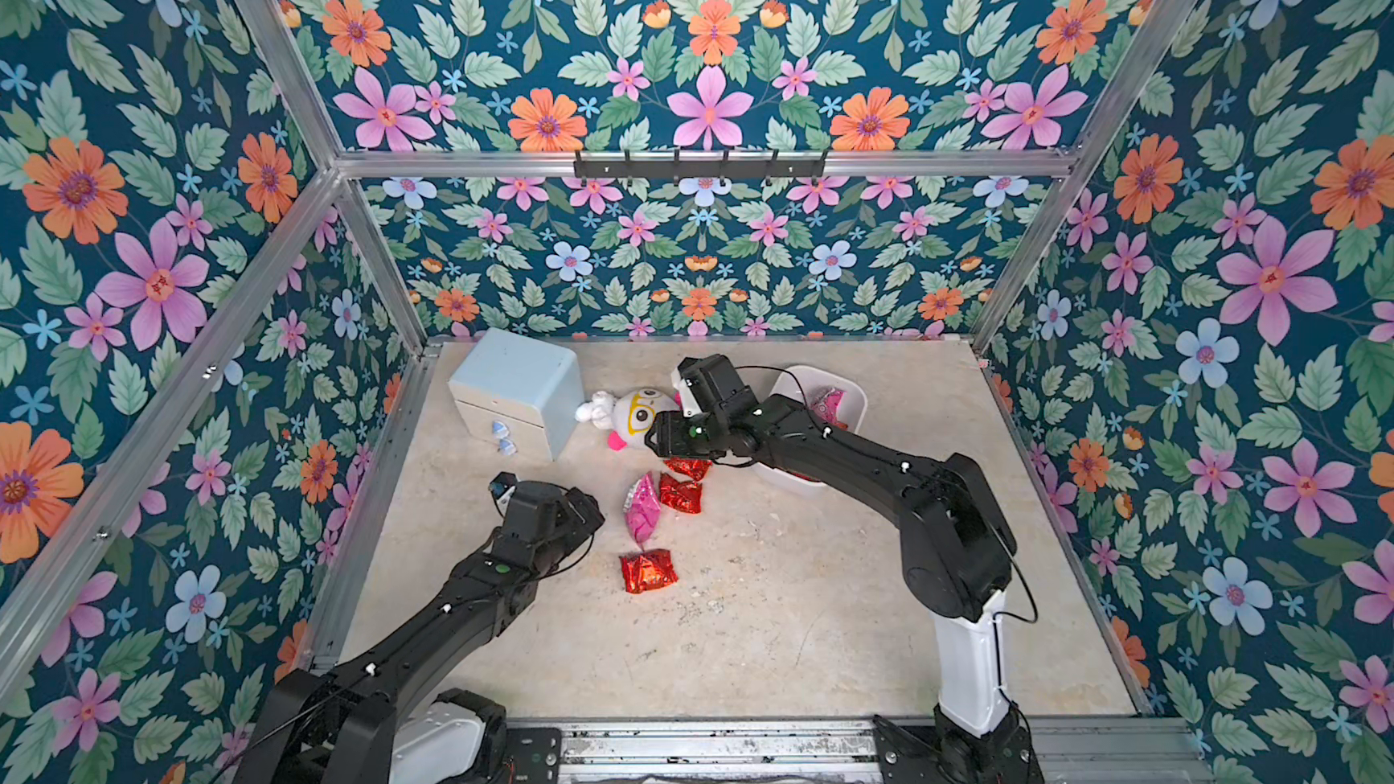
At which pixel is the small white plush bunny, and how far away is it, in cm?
(597, 408), 105.7 cm
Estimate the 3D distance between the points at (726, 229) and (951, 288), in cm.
47.6
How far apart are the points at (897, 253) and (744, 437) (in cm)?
62.8
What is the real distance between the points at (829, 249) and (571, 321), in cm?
53.2
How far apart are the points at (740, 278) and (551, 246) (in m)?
0.366
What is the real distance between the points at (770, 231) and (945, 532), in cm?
69.7
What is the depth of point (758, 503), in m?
0.988
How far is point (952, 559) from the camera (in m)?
0.518
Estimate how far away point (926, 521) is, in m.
0.508
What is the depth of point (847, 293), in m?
1.182
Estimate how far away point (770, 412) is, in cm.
69.4
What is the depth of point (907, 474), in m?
0.557
